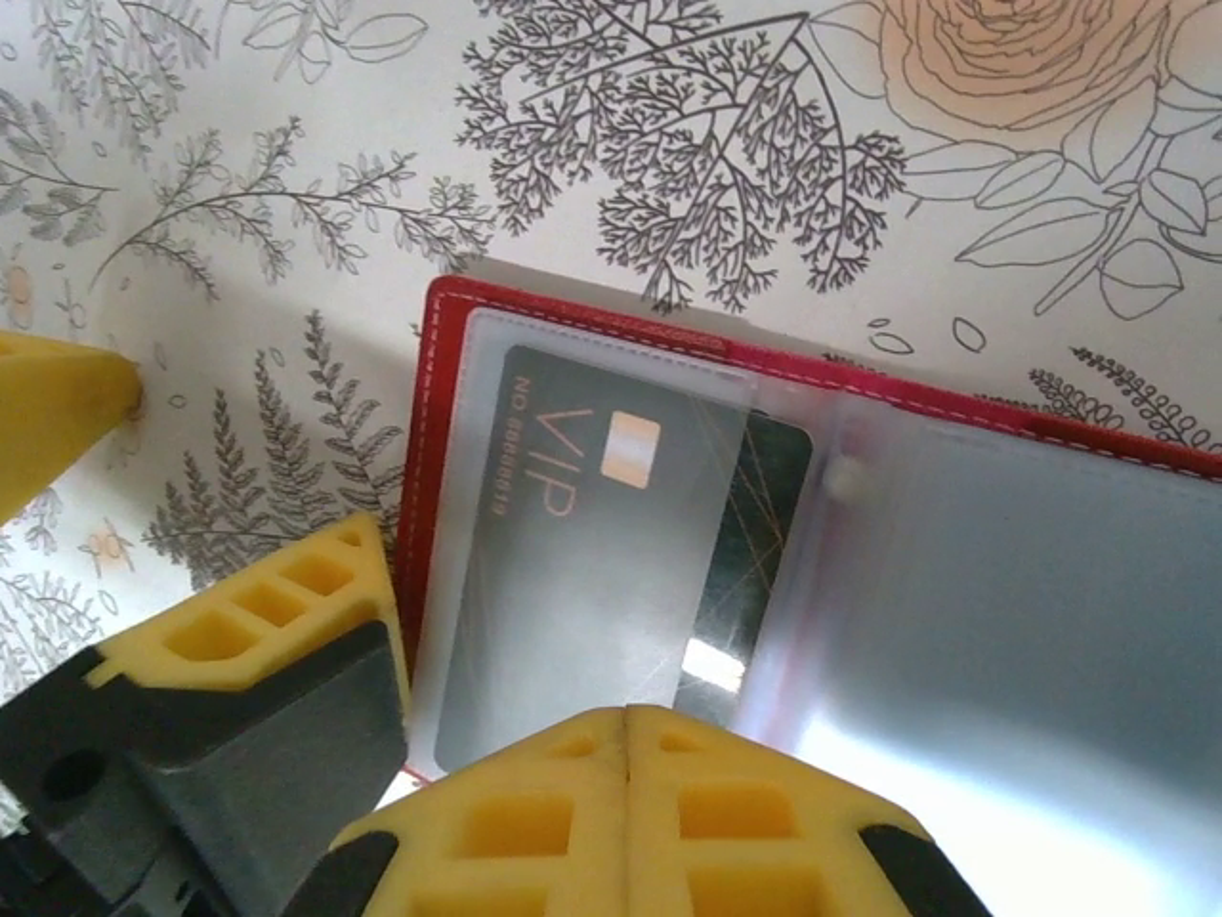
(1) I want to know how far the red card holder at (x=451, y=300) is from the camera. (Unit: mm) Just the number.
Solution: 137
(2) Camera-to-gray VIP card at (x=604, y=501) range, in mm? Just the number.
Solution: 125
